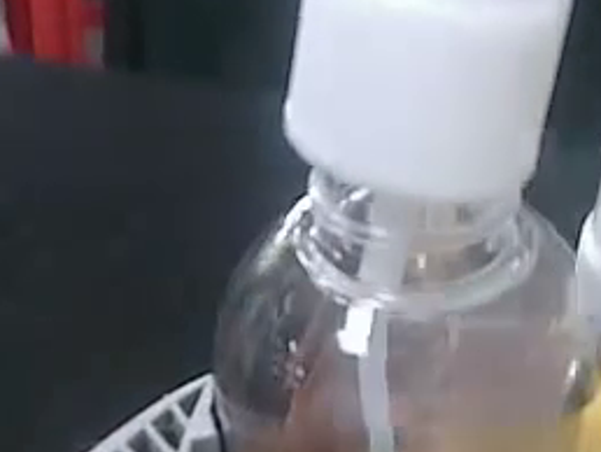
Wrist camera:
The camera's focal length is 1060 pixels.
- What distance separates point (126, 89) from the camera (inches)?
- 18.4 in
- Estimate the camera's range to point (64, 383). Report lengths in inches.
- 13.2 in
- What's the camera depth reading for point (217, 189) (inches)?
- 16.2 in
